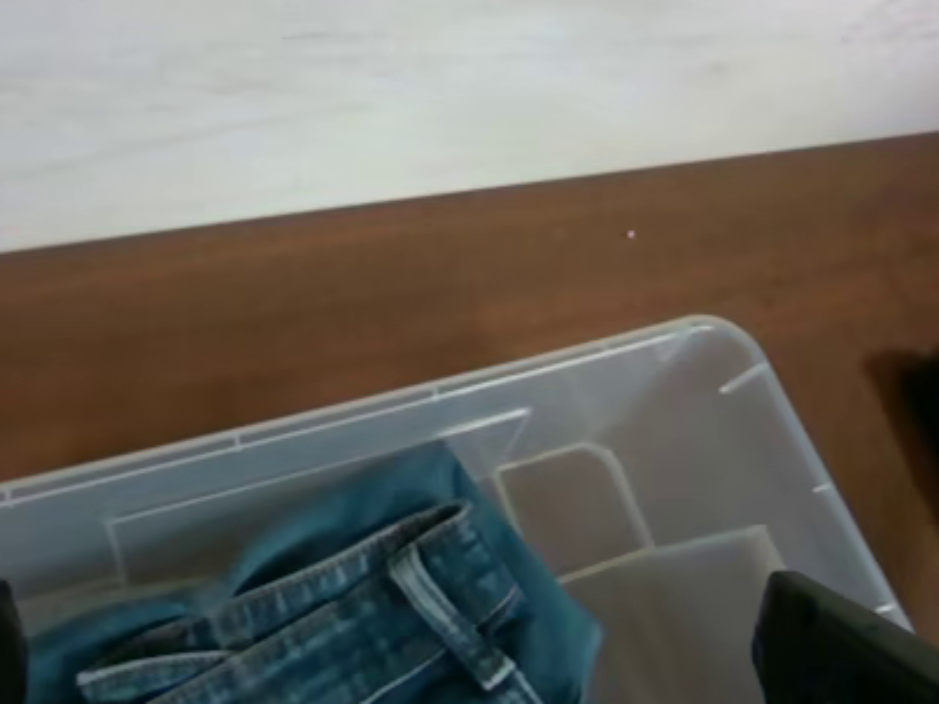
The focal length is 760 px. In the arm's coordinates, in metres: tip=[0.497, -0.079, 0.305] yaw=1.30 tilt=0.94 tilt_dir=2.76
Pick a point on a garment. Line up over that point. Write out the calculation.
Garment: pixel (385, 646)
Going straight down, the gripper lands at: (303, 695)
Error right in the image: about 0.029 m
Error up in the image: about 0.017 m
Image right, in the arm's axes = (cos(yaw), sin(yaw)) = (cos(1.30), sin(1.30)) = (0.267, 0.964)
Image up, in the arm's axes = (-sin(yaw), cos(yaw)) = (-0.964, 0.267)
Move = error right * image right + error up * image up = 0.029 * (0.267, 0.964) + 0.017 * (-0.964, 0.267) = (-0.009, 0.032) m
Goal = tip + move = (0.497, -0.079) + (-0.009, 0.032) = (0.488, -0.047) m
Length of the move = sqrt((-0.009)^2 + 0.032^2) = 0.033 m
Lined up already (within 0.02 m)? 0.033 >= 0.02, so no
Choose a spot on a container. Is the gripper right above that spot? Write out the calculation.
Container: pixel (630, 439)
Going straight down, the gripper lands at: (303, 695)
Error right in the image: about 0.181 m
Error up in the image: about 0.142 m
Image right, in the arm's axes = (cos(yaw), sin(yaw)) = (cos(1.30), sin(1.30)) = (0.267, 0.964)
Image up, in the arm's axes = (-sin(yaw), cos(yaw)) = (-0.964, 0.267)
Move = error right * image right + error up * image up = 0.181 * (0.267, 0.964) + 0.142 * (-0.964, 0.267) = (-0.089, 0.212) m
Goal = tip + move = (0.497, -0.079) + (-0.089, 0.212) = (0.408, 0.133) m
Length of the move = sqrt((-0.089)^2 + 0.212^2) = 0.230 m
Lined up (within 0.02 m)? 0.230 >= 0.02, so no
